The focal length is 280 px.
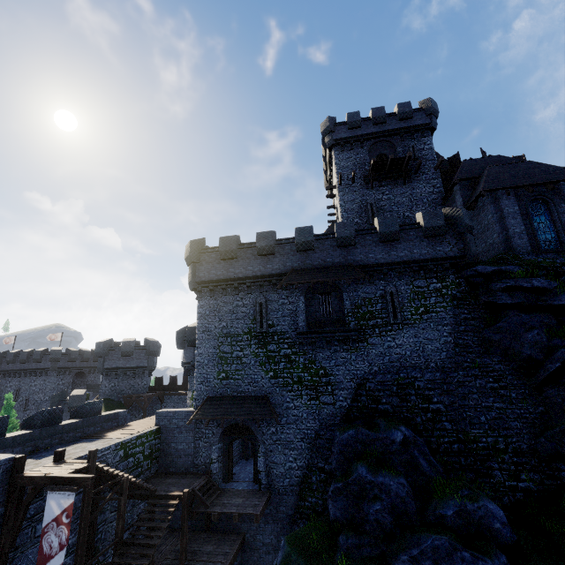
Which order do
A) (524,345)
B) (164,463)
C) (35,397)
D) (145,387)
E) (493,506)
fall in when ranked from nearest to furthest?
(493,506), (524,345), (164,463), (145,387), (35,397)

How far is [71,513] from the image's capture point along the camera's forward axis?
31.1 feet

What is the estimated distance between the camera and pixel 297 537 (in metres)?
14.2

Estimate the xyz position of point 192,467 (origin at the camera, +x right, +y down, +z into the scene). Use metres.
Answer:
(-6.05, 12.37, 18.89)

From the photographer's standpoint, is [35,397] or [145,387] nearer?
[145,387]

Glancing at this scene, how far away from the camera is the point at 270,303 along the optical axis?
21.0 m

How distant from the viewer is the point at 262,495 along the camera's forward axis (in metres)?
17.0

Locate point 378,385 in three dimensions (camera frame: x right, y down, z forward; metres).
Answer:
(6.11, 6.56, 18.03)

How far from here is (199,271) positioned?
22359 mm

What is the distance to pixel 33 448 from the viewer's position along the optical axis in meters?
14.9

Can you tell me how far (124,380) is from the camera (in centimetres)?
3469

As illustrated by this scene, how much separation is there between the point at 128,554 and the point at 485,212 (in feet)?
103

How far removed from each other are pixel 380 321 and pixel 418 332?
2.51m

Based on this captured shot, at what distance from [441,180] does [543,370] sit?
64.9ft

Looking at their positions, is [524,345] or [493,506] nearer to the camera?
[493,506]

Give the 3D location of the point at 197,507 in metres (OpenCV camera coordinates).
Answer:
(-4.80, 12.66, 15.91)

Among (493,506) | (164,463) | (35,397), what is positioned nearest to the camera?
(493,506)

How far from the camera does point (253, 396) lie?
63.8 feet

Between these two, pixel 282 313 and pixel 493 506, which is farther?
pixel 282 313

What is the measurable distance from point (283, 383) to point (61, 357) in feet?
146

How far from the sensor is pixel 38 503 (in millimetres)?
11641

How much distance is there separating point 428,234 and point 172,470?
23768mm

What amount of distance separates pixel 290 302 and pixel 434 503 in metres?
13.4
